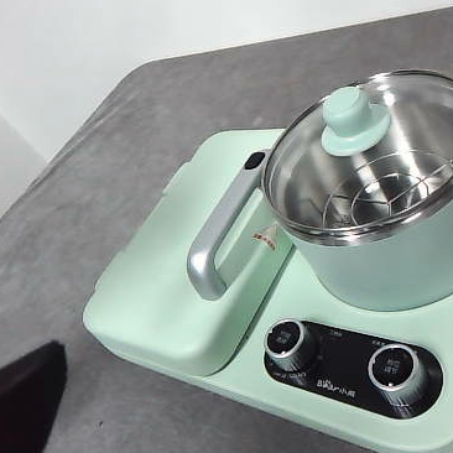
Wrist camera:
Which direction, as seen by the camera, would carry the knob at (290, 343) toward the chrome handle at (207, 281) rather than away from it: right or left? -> left
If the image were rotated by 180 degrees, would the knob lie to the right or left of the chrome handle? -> left
